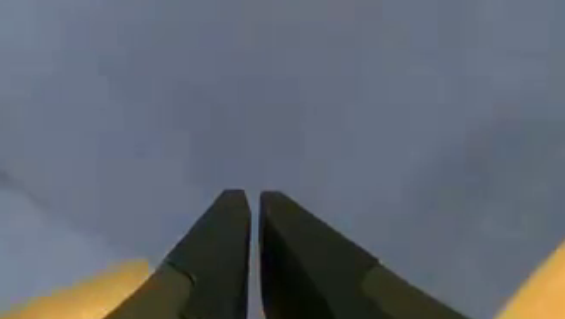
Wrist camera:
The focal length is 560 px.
<question>Estimate the distance between the camera and the point at 200,76. A rough figure will do.</question>
<answer>5 inches</answer>
<question>closer one? the point at 40,166 / the point at 267,209</question>
<answer>the point at 267,209</answer>
<question>I need to know if the point at 38,164 is closer than 2 inches to the camera. Answer yes or no.</question>
<answer>no</answer>
<question>Tell me the distance between the point at 38,164 and the point at 462,38. A rough figure will do.</question>
<answer>4 inches</answer>
<question>depth from camera for the point at 37,225
A rough figure will do.</question>
<answer>5 inches</answer>
<question>How far is the point at 105,137 from where the picture was taken? A rough figure will do.</question>
<answer>5 inches</answer>
<question>If I'm looking through this camera, how far away is the point at 462,38? A rough figure will do.</question>
<answer>5 inches</answer>
